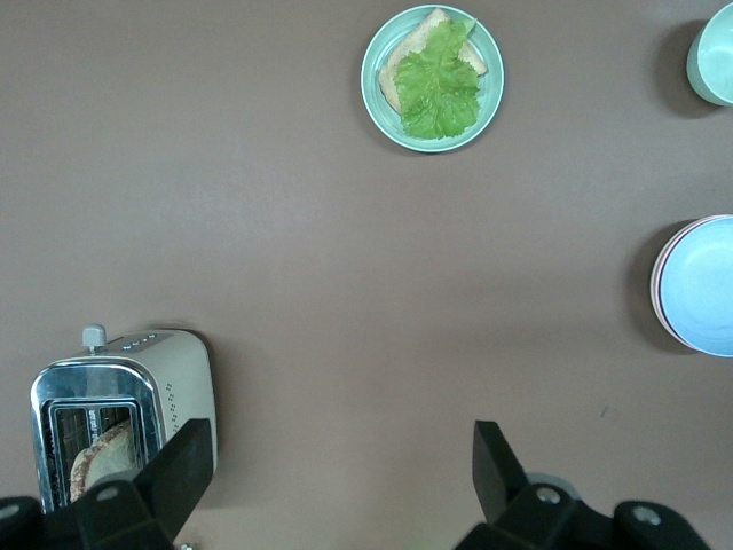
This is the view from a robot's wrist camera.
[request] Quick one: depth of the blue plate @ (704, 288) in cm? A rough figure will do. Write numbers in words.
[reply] sixty-four centimetres
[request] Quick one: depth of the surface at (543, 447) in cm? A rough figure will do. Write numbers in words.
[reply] sixty-nine centimetres
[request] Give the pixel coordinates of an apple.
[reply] not in this picture
